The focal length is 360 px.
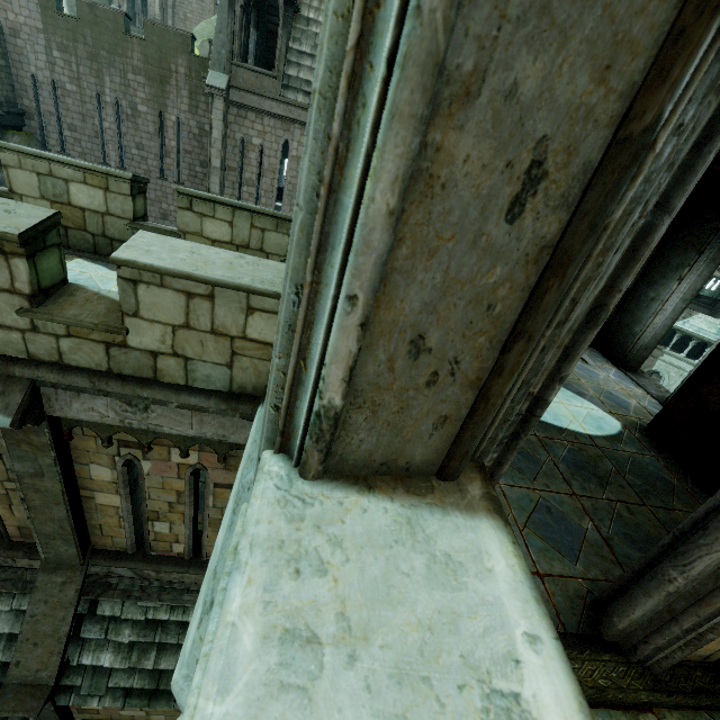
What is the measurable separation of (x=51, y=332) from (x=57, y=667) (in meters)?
5.93

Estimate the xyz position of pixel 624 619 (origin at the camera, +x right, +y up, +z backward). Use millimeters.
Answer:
(1861, -1822, -2529)

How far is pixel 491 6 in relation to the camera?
0.49 m

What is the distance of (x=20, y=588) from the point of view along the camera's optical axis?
641cm

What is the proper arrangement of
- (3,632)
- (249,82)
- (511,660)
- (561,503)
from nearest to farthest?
1. (511,660)
2. (561,503)
3. (3,632)
4. (249,82)

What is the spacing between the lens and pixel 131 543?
20.7ft

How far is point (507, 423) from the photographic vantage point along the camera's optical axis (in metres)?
1.22

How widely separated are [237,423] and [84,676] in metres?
6.16

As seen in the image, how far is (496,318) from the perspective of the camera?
73cm

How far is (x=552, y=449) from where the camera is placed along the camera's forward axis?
4.64 m

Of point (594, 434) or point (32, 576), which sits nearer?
point (594, 434)

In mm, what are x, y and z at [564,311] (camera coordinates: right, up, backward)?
(472, 113, -833)

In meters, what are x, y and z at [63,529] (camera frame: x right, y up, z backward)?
(-4.63, -2.64, -5.62)

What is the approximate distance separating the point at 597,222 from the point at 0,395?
5.53 meters

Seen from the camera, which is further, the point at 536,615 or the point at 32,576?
the point at 32,576

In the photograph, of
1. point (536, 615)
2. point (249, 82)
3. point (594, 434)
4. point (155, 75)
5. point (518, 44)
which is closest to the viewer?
point (518, 44)

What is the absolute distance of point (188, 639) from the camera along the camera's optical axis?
7.02ft

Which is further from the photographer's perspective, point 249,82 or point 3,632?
point 249,82

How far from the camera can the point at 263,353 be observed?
413 cm

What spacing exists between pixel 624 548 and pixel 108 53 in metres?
28.5

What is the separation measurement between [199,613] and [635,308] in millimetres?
9105

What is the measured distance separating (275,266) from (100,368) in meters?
2.35

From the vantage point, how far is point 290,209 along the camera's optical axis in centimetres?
2008
